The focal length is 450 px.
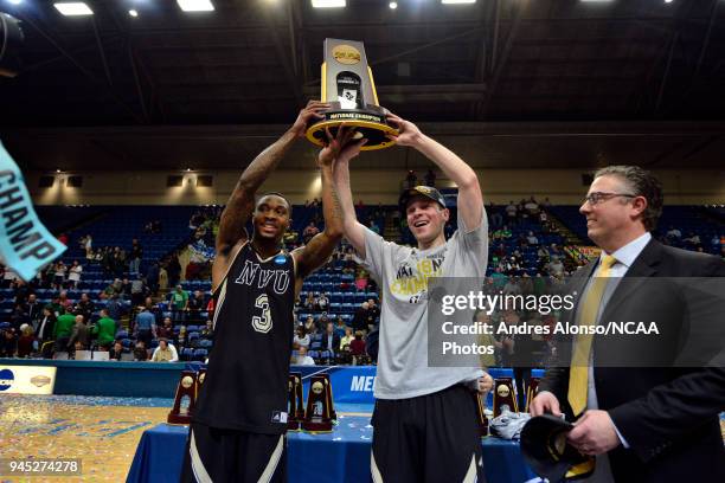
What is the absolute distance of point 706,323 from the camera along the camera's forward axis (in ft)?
4.27

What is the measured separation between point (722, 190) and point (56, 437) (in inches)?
923

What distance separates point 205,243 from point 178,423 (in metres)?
14.0

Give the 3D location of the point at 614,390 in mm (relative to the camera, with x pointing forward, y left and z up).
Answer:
(1432, -801, -473)

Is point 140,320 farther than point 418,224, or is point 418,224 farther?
point 140,320

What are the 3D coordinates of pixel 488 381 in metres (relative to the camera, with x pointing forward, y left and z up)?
(2.02, -0.57, -0.63)

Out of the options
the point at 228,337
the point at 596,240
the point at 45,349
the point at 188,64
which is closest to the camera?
the point at 596,240

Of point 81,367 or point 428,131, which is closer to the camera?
point 81,367

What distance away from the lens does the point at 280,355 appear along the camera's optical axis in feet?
6.93

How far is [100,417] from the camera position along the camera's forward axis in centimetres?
640

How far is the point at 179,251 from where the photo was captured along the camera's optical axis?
1703cm

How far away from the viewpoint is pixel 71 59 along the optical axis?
512 inches

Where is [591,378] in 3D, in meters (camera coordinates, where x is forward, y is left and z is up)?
(1.54, -0.79, -0.47)

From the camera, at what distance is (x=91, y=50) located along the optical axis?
45.0 feet

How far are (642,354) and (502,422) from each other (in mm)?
1537

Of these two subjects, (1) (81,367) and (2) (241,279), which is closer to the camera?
(2) (241,279)

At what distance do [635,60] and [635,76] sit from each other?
726 millimetres

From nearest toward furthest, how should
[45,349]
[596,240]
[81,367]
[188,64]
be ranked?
[596,240] → [81,367] → [45,349] → [188,64]

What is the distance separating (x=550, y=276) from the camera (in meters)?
12.5

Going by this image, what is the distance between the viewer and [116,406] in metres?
7.31

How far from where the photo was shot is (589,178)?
18797mm

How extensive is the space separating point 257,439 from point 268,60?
44.1 ft

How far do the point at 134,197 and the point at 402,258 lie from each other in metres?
21.4
